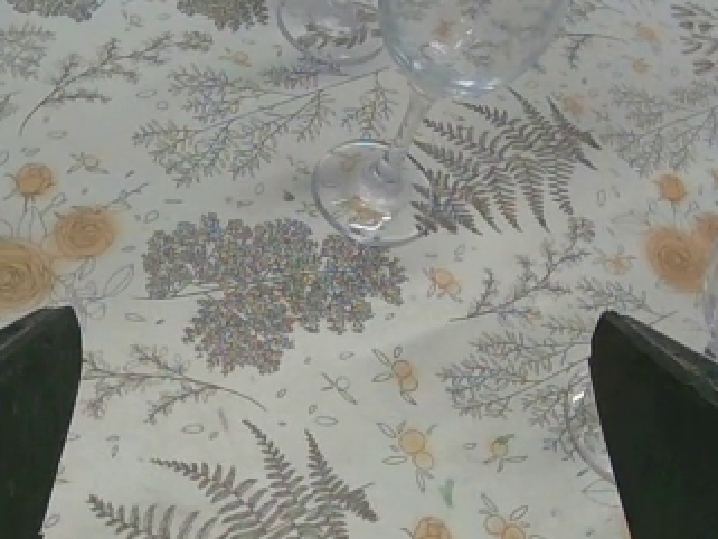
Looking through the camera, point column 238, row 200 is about 45.2 centimetres away.
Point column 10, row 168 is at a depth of 42.4 centimetres.
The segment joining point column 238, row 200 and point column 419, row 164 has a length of 10.9 centimetres.
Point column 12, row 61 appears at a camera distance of 45.9 centimetres.
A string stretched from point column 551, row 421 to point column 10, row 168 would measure 29.2 centimetres.
